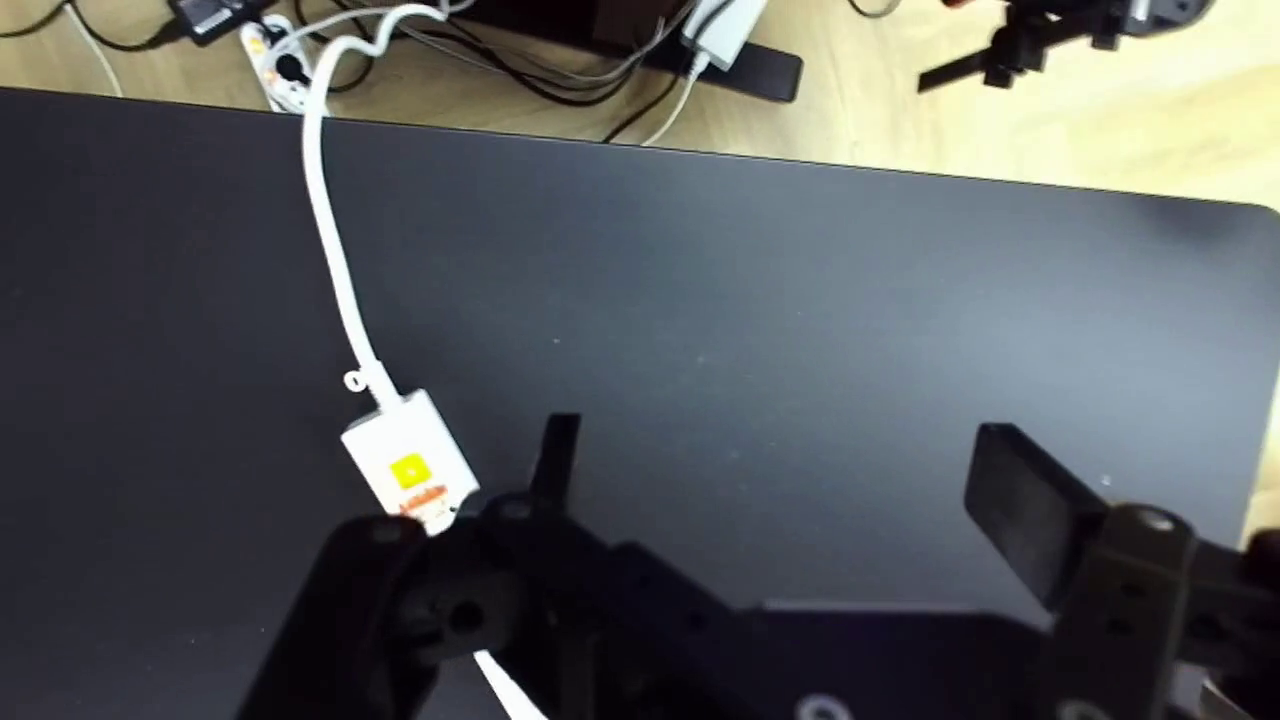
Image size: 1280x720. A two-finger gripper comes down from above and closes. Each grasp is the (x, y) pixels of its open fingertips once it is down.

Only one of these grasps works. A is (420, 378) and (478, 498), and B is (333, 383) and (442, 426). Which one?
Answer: A

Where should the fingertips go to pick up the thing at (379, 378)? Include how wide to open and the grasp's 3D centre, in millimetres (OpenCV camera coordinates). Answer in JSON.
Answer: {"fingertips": [[334, 402], [417, 370]], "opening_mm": 56, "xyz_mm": [-171, 14, 468]}

